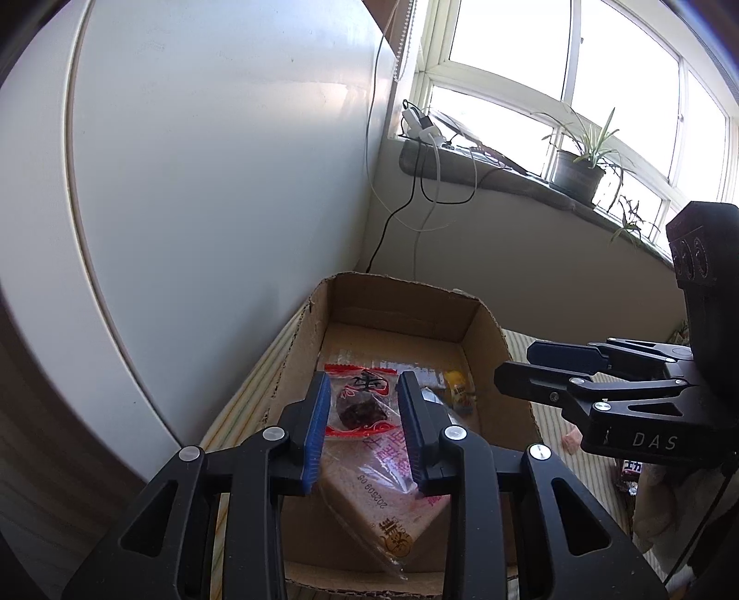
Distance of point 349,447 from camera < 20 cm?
yes
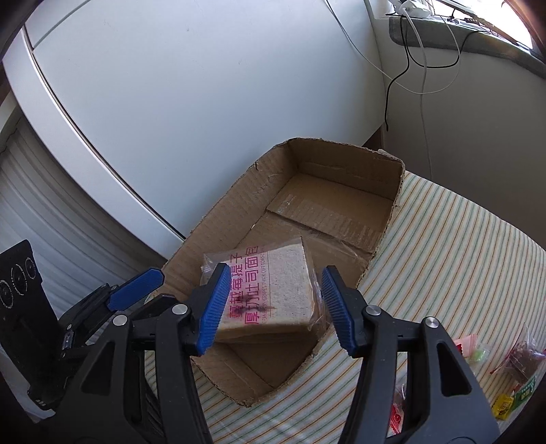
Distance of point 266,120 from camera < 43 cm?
yes
